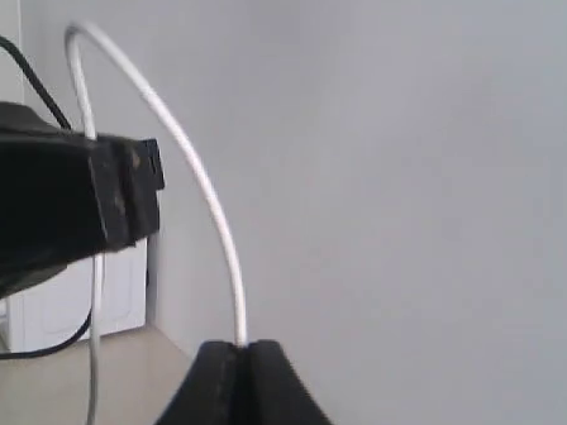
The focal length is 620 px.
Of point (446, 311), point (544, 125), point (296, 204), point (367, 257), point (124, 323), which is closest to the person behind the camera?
point (544, 125)

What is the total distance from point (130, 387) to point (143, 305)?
229 mm

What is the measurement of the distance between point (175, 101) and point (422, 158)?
0.607 m

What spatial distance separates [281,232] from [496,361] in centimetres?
38.6

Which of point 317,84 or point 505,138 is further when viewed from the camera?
point 317,84

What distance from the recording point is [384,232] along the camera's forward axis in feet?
2.662

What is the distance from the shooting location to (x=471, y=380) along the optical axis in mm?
735

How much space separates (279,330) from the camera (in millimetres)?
1023

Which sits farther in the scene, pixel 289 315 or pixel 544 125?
pixel 289 315

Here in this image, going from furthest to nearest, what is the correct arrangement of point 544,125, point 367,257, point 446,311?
1. point 367,257
2. point 446,311
3. point 544,125

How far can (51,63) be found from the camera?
173.7 cm

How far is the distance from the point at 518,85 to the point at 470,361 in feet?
1.015

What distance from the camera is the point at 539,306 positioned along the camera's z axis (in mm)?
657

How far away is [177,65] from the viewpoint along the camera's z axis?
117.7cm

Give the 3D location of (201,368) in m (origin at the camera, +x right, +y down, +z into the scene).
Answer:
(-0.013, 0.026, 0.101)

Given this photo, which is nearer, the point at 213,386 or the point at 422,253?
the point at 213,386

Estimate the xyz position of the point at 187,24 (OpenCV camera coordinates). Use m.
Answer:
(-0.174, -0.343, 1.129)

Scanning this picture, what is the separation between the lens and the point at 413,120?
75.3 centimetres

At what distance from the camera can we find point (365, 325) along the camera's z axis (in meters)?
0.860

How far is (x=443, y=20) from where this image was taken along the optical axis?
2.319 feet

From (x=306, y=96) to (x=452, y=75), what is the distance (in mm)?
245

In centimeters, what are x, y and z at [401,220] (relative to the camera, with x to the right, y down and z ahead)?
(14.6, 1.0, 78.6)

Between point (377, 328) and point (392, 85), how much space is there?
317 mm
